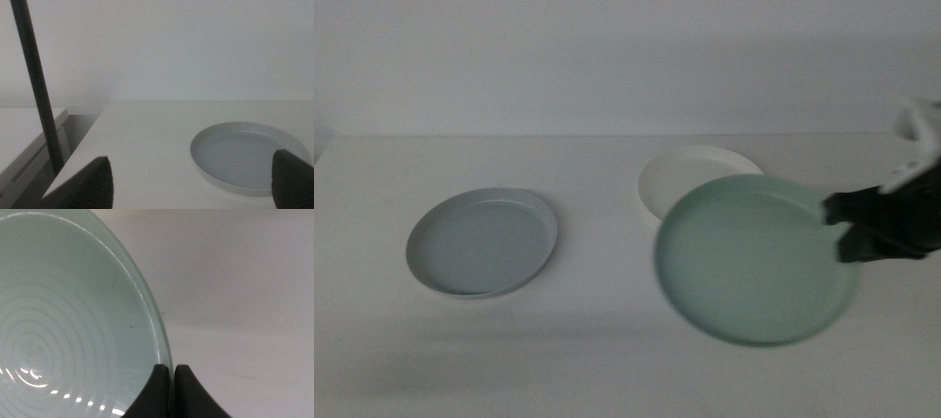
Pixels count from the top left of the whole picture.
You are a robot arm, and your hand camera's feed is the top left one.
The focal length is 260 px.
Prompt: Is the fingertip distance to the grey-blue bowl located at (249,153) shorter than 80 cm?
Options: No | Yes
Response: Yes

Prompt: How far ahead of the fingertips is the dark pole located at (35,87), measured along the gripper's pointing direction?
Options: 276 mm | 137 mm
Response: 276 mm

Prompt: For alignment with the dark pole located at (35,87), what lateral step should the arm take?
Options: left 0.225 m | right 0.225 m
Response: left 0.225 m

